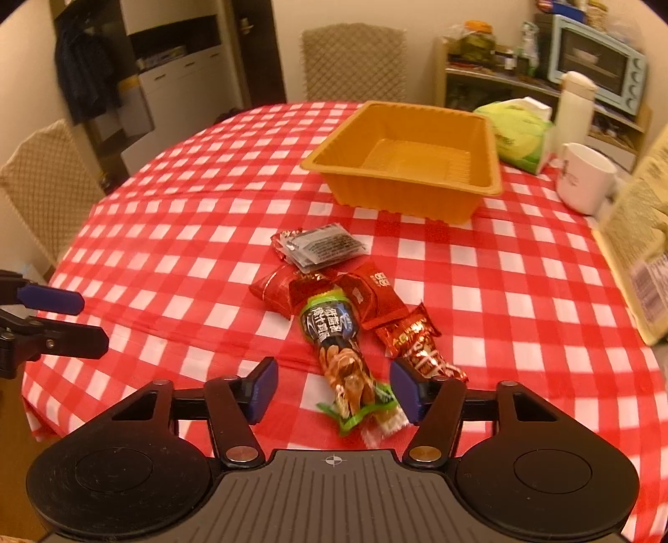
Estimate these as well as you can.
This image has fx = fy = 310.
Question: whether the point at (401, 34) is farther from the viewer than the point at (256, 33)
Return a boolean.
Answer: False

Question: whether the point at (552, 70) is farther from the viewer than the white mug at (582, 177)
Return a boolean.
Answer: True

Question: whether the grey sachet at (326, 247) is farther from the viewer than the empty orange tray at (411, 160)
Return a boolean.
Answer: False

Question: whether the point at (228, 76) is farther from the viewer than the point at (442, 136)
Return a boolean.
Answer: True

Question: whether the point at (423, 250) is farther from the viewer than the green tissue pack at (518, 134)
Return a boolean.
Answer: False

Question: Give me the direct distance from the grey sachet at (326, 247) to the white mug at (582, 177).
Answer: 365 millimeters

Question: Is distance camera to the point at (505, 142) smaller than 1000 millimeters? Return a boolean.
Answer: True

